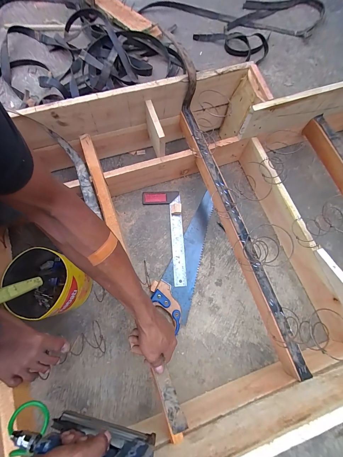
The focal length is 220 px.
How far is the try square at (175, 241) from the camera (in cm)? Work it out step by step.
Opposite edges: (168, 191), (175, 286)
Actual size: about 29.6 cm
Size in pixels = sqrt((175 - 168)^2 + (286 - 191)^2) = 95 px
Distance from the camera = focal length * actual size / size in pixels = 220 * 29.6 / 95 = 68.5 cm
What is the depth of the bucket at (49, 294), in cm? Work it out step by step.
Opposite edges: (0, 285), (92, 284)
Actual size: about 23.6 cm
Size in pixels = sqrt((92 - 0)^2 + (285 - 284)^2) = 92 px
Distance from the camera = focal length * actual size / size in pixels = 220 * 23.6 / 92 = 56.4 cm
